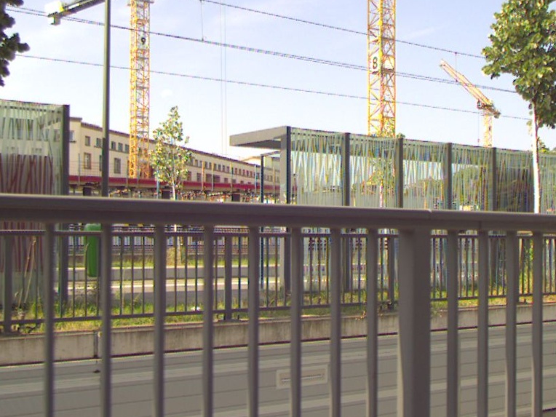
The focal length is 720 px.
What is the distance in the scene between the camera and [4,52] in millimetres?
8329

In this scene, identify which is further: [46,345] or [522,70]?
[522,70]

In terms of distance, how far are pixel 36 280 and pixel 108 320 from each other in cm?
240

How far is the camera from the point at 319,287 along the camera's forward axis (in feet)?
5.91

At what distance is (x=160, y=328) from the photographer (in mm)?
7620

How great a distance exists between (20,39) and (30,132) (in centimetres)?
138

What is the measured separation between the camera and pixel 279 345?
8.37 metres

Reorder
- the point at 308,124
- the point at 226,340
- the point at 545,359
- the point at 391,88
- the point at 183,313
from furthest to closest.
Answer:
the point at 391,88 > the point at 308,124 > the point at 545,359 > the point at 183,313 > the point at 226,340

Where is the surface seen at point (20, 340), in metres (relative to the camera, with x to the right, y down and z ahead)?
(-2.51, 1.23, 6.87)

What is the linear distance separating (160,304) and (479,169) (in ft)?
27.9

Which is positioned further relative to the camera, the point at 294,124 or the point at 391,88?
the point at 391,88

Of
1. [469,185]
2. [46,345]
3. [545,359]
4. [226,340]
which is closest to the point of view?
[46,345]

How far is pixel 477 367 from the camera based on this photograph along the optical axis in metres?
10.1

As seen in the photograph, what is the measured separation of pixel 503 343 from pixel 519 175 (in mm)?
5295

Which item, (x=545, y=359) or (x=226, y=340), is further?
(x=545, y=359)

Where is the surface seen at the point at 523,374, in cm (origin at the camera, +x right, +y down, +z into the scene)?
(361, 236, 1062)

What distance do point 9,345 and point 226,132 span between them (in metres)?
6.85

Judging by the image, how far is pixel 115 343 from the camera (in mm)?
7307

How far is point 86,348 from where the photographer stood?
24.2 ft

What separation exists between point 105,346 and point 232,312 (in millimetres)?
1577

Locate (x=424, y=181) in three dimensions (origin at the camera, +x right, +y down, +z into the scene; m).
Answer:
(2.70, -0.47, 13.35)

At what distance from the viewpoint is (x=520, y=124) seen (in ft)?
43.1

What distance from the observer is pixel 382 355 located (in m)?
9.18
